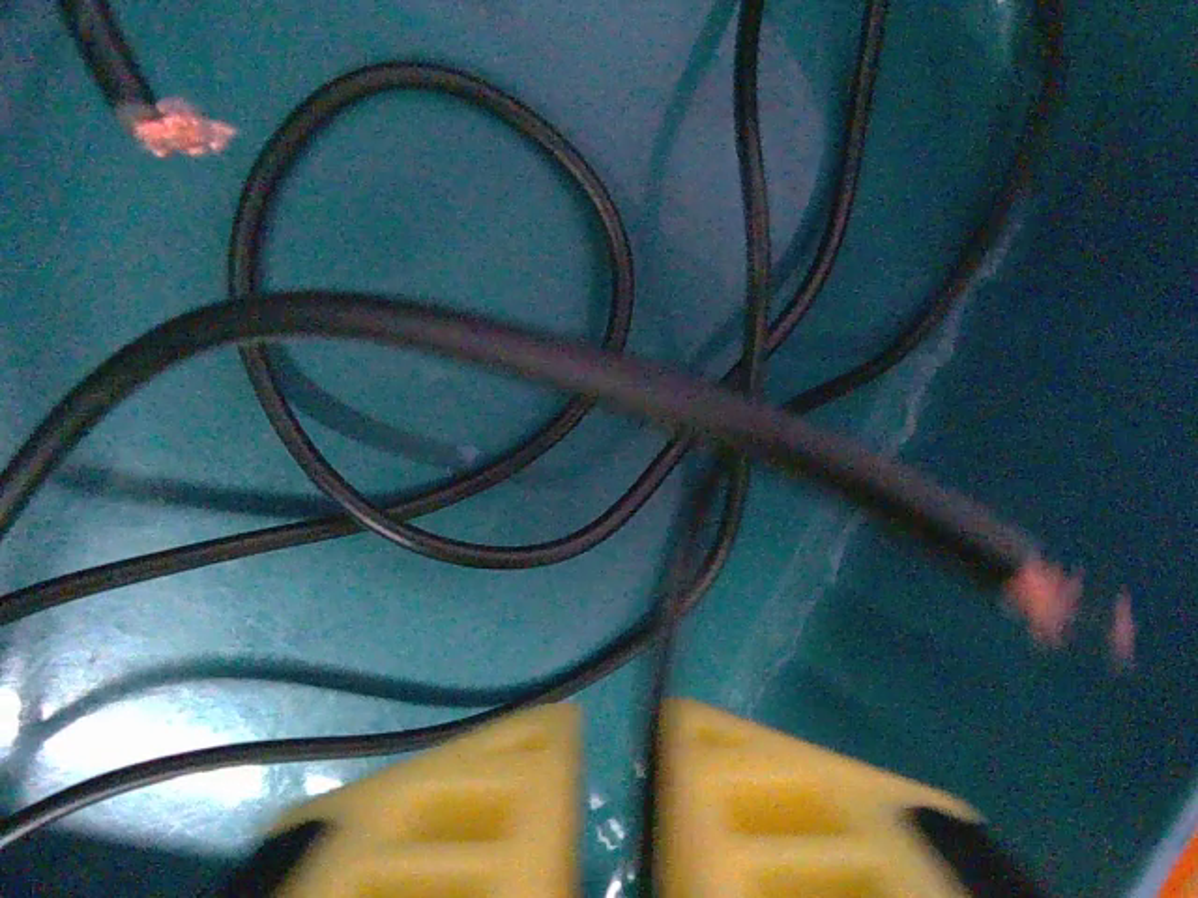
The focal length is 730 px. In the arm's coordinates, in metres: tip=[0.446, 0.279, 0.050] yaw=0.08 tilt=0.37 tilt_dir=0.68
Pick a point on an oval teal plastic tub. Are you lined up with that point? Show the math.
Oval teal plastic tub: at (1051, 401)
Going straight down, the gripper lands at: (561, 632)
Gap right in the picture: about 0.074 m
Gap up in the picture: about 0.036 m
Picture right, in the arm's axes = (cos(yaw), sin(yaw)) = (cos(0.08), sin(0.08)) = (0.997, 0.080)
Picture up, in the arm's axes = (-sin(yaw), cos(yaw)) = (-0.080, 0.997)
Move = gap right * picture right + gap up * picture up = 0.074 * (0.997, 0.080) + 0.036 * (-0.080, 0.997) = (0.071, 0.042) m
Target = tip + move = (0.446, 0.279) + (0.071, 0.042) = (0.517, 0.321) m
Distance to move = sqrt(0.071^2 + 0.042^2) = 0.082 m
Lined up (within 0.02 m)? 0.082 >= 0.02, so no
